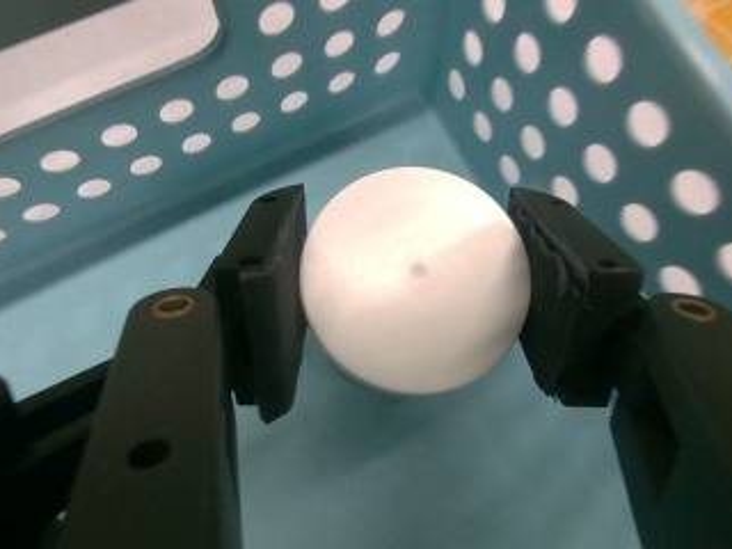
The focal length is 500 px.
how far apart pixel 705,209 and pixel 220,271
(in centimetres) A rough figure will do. 8 cm
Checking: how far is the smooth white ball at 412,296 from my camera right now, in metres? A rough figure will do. 0.08 m
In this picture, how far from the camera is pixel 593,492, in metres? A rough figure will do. 0.14 m
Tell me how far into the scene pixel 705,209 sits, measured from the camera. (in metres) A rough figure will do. 0.09 m
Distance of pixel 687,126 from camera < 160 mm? yes
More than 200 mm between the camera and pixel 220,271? no
